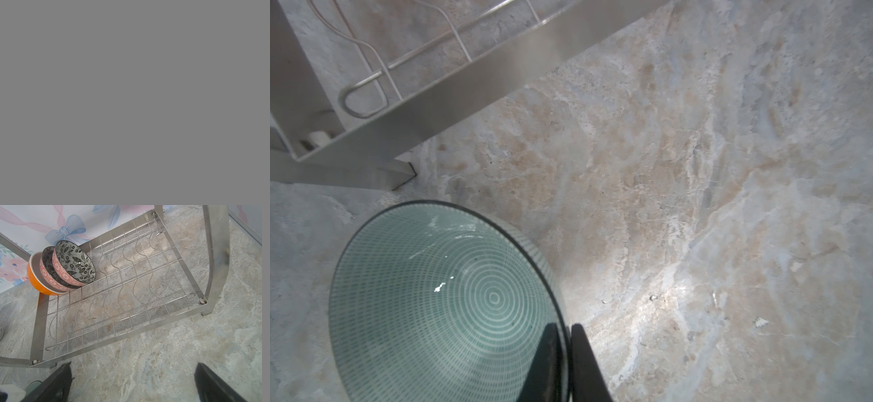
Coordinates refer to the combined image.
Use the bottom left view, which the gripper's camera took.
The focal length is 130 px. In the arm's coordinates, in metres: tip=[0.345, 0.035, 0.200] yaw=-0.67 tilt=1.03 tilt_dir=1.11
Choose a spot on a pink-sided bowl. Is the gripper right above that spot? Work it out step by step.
Pink-sided bowl: pixel (46, 273)
Spot straight below the gripper: (163, 374)
Gap right in the picture ≈ -0.221 m
Gap up in the picture ≈ 0.184 m
Picture right, in the arm's axes = (cos(yaw), sin(yaw)) = (cos(-0.67), sin(-0.67)) = (0.784, -0.621)
Picture up, in the arm's axes = (-sin(yaw), cos(yaw)) = (0.621, 0.784)
Move = gap right · picture right + gap up · picture up = -0.221 · (0.784, -0.621) + 0.184 · (0.621, 0.784) = (-0.059, 0.281) m
New position = tip + move = (0.345, 0.035) + (-0.059, 0.281) = (0.286, 0.316) m
Length of the move = √((-0.059)² + 0.281²) = 0.287 m
Lined up (within 0.02 m)? 0.287 ≥ 0.02, so no
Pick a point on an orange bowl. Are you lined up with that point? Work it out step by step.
Orange bowl: pixel (34, 279)
Spot straight below the gripper: (163, 374)
Gap right in the picture ≈ -0.254 m
Gap up in the picture ≈ 0.176 m
Picture right, in the arm's axes = (cos(yaw), sin(yaw)) = (cos(-0.67), sin(-0.67)) = (0.784, -0.621)
Picture up, in the arm's axes = (-sin(yaw), cos(yaw)) = (0.621, 0.784)
Move = gap right · picture right + gap up · picture up = -0.254 · (0.784, -0.621) + 0.176 · (0.621, 0.784) = (-0.090, 0.296) m
New position = tip + move = (0.345, 0.035) + (-0.090, 0.296) = (0.255, 0.331) m
Length of the move = √((-0.090)² + 0.296²) = 0.309 m
Lined up (within 0.02 m)? 0.309 ≥ 0.02, so no
